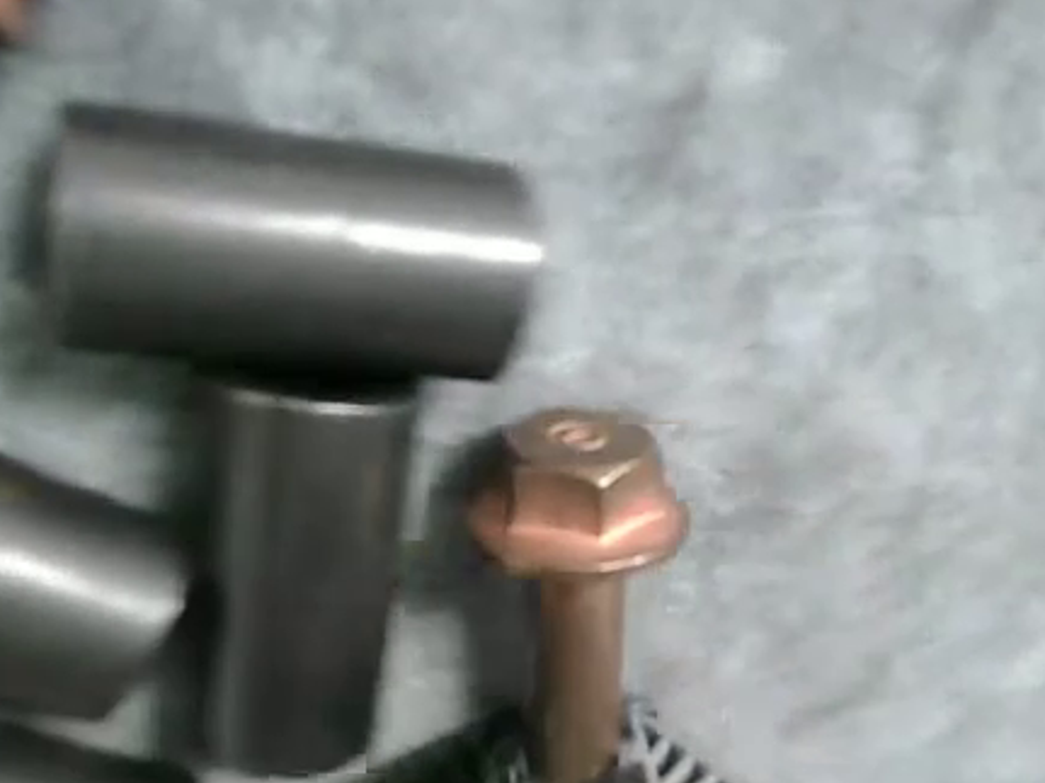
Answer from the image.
1. The dark metal sleeve at [217, 243]: how wide?
Roughly 0.7 inches.
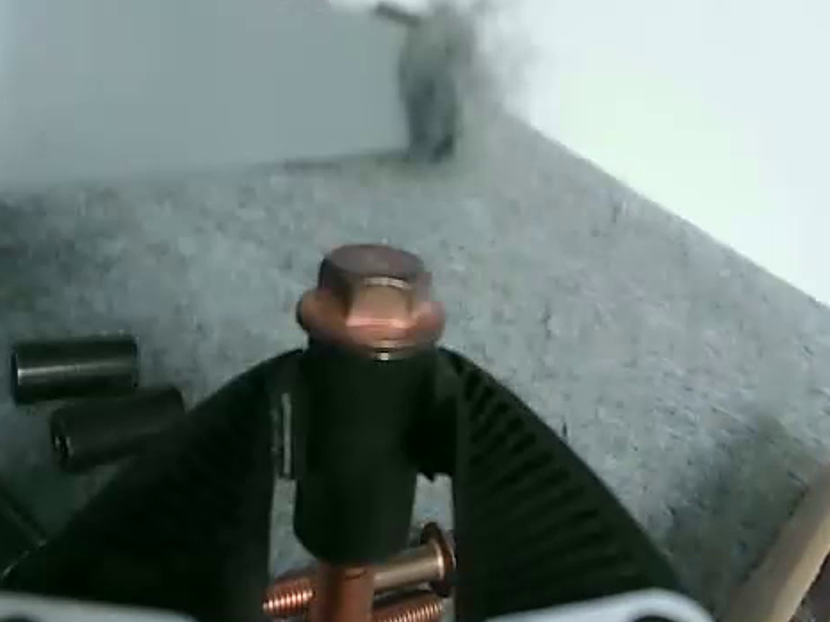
2. The copper bolt at [371, 300]: how wide?
Roughly 0.7 inches.
